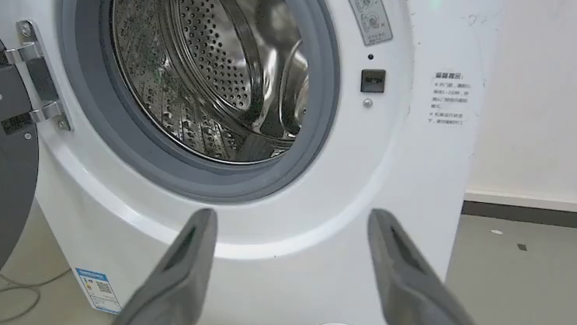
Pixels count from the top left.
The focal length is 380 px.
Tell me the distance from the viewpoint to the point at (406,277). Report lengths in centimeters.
about 8.4 centimeters
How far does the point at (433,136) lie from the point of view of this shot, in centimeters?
about 35.8 centimeters
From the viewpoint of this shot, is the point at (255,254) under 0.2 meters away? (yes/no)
no
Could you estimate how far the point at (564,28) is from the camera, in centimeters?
about 71.1 centimeters
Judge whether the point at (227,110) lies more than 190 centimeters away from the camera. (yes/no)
no
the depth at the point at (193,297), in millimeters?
about 85 millimeters
